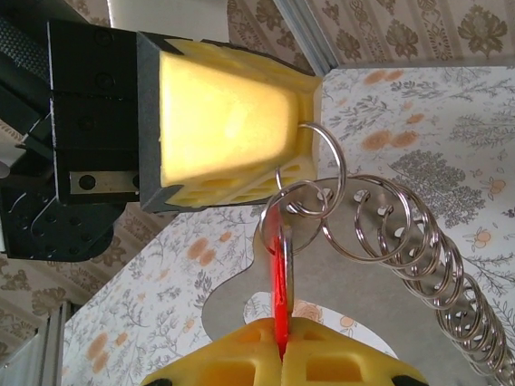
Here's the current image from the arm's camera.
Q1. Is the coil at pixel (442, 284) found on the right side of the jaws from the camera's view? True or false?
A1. True

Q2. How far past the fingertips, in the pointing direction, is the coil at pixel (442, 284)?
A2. 1.0 in

